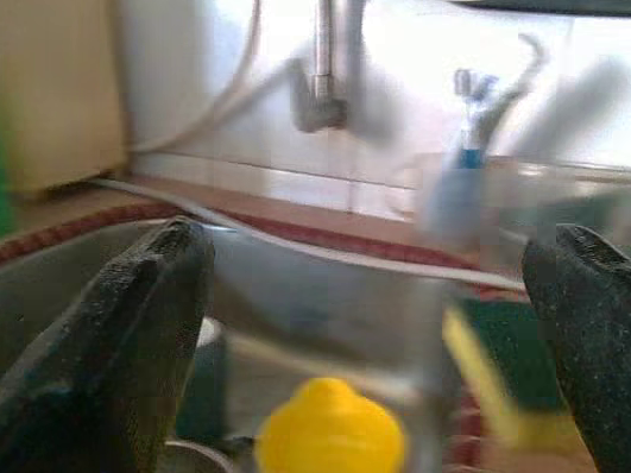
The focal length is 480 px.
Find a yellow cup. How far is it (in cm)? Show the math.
Position in the image: (332, 448)
Edges: (257, 444), (405, 444)
Size in the image = 405 - 257 = 148 px
True size ≈ 11.0 cm
Distance from the camera = focal length * true size / size in the image = 480 * 11.0 / 148 = 35.7 cm
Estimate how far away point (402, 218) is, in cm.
51.4
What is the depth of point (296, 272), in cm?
47.9
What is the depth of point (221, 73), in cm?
55.7
